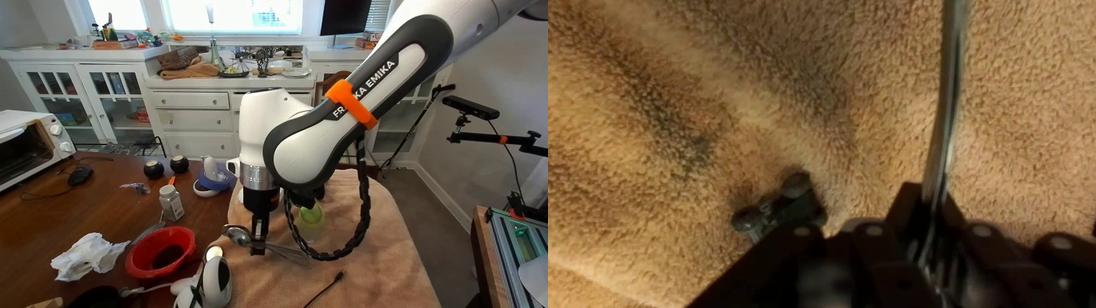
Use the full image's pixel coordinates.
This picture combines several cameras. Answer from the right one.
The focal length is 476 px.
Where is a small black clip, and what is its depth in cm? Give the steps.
Position in the image: (792, 201)
Edge pixels: (734, 230), (817, 195)
Apparent size = √((817 − 734)² + (230 − 195)²) = 90 px
Physical size ≈ 4.0 cm
Depth = focal length × physical size / apparent size = 476 × 4.0 / 90 = 21.2 cm
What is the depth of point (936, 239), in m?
0.143
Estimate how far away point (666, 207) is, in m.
0.202
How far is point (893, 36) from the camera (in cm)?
20.0
